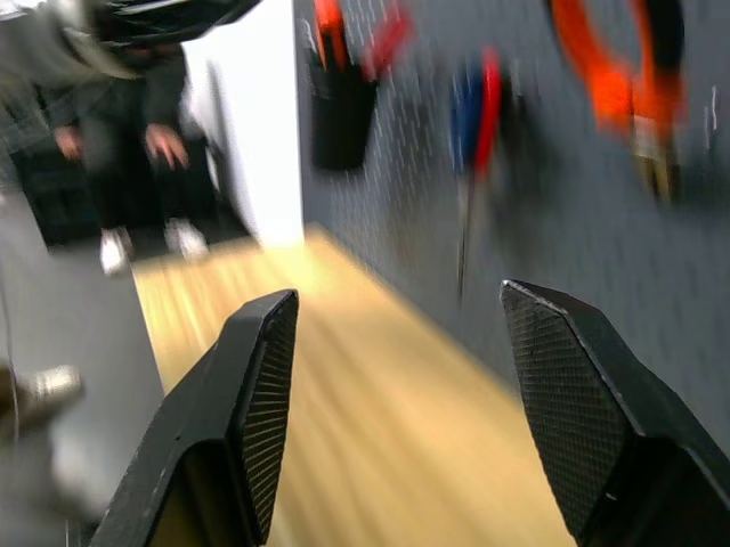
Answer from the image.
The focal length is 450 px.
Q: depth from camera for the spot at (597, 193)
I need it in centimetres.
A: 31.5 centimetres.
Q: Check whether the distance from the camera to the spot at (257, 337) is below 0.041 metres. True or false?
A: False.
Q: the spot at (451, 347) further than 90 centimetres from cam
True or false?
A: False.
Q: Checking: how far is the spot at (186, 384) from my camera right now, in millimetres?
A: 68 millimetres.
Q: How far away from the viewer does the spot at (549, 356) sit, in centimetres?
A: 8.2 centimetres.
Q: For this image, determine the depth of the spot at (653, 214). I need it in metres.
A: 0.287 metres.
